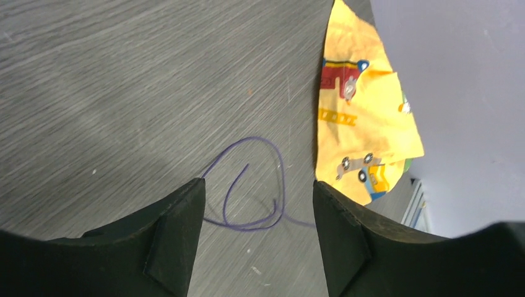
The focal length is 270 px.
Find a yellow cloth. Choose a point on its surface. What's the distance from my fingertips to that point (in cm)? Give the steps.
Where the fingertips would meet: at (257, 182), depth ≈ 14.9 cm
Yellow cloth: at (369, 140), depth ≈ 34.6 cm
Forward = object depth - fingertip depth = 34.6 - 14.9 = 19.7 cm
Right of the fingertips ≈ 14.1 cm
Down from the fingertips ≈ -3.0 cm
Straight-line distance = √(forward² + right² + down²) = √(19.7² + 14.1² + (-3.0)²) = 24.4 cm
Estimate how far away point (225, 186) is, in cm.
23.2
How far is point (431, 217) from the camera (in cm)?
65.3
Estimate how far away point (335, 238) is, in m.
0.100
